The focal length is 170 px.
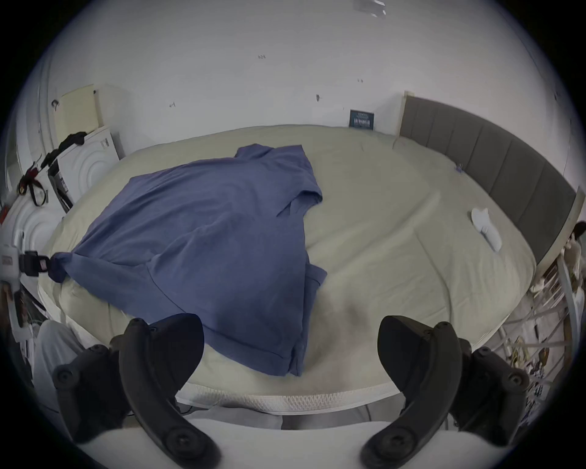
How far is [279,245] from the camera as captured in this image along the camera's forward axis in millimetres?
235

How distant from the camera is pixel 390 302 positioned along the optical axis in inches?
7.11

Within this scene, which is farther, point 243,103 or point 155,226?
point 243,103

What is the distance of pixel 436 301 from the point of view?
17.3 cm

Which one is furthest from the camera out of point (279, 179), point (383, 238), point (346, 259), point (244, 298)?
point (279, 179)

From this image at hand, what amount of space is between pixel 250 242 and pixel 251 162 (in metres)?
0.28

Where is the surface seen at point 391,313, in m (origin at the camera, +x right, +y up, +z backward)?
(0.116, -0.093, -0.171)

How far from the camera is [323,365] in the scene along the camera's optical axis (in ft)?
0.45

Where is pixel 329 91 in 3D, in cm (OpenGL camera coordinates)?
(22.8, 88.9, -82.4)

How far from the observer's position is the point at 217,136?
75.4 cm

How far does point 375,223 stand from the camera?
0.28m

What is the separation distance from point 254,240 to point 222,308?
10.6cm

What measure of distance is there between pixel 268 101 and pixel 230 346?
1178 mm

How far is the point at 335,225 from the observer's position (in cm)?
27.4

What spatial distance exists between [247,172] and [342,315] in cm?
35.9

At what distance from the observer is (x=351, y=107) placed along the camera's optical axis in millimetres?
889

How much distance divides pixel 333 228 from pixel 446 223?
0.882ft

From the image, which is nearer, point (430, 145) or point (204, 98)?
point (430, 145)

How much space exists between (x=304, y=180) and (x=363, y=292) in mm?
236

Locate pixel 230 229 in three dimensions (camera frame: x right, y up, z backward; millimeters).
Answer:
(-97, 9, -257)

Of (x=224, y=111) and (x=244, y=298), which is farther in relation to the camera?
(x=224, y=111)

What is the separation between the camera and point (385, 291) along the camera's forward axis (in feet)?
0.63

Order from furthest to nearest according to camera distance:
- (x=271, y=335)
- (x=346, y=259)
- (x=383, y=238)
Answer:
(x=383, y=238), (x=346, y=259), (x=271, y=335)
